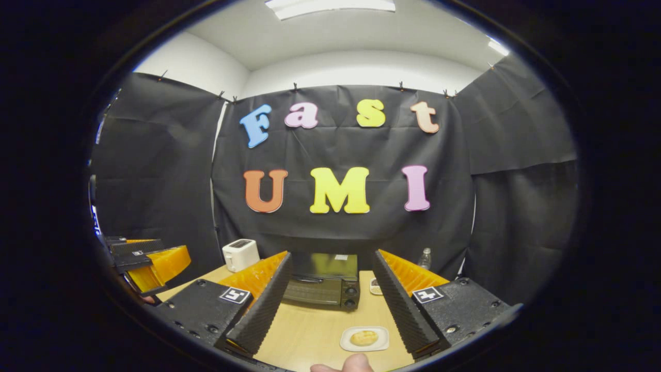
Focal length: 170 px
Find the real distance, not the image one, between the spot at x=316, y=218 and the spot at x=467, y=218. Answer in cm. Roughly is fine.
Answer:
98
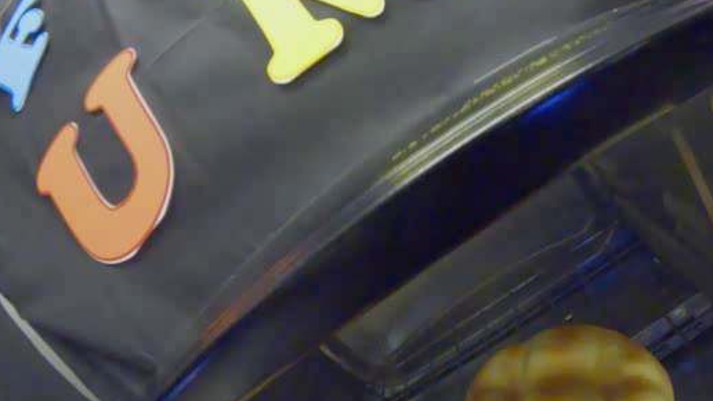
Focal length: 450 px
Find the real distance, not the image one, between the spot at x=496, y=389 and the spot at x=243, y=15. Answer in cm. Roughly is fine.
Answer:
60
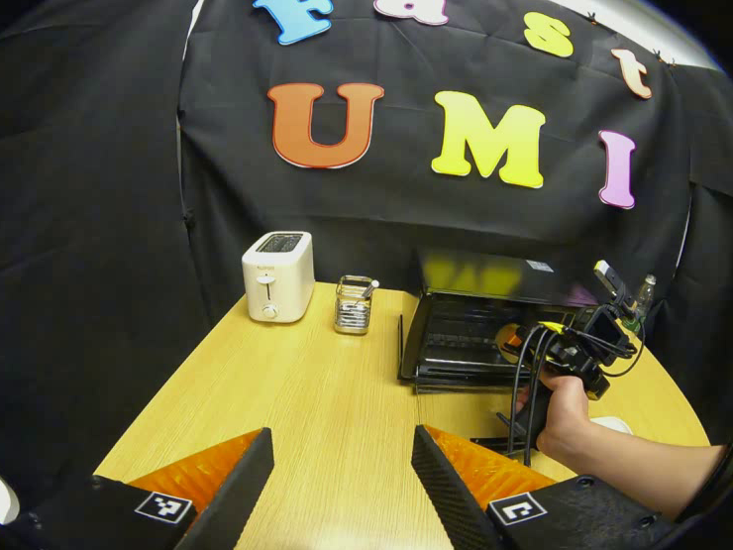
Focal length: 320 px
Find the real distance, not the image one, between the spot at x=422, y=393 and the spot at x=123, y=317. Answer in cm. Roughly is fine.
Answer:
76
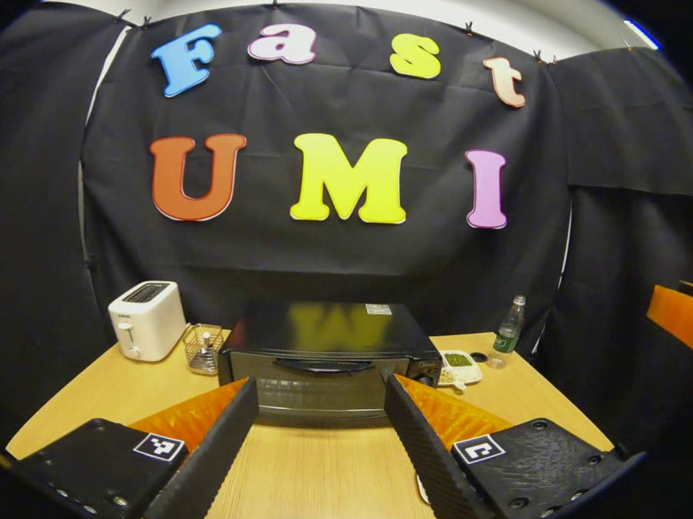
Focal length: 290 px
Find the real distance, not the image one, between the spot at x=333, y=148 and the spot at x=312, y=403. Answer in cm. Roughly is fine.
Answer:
71
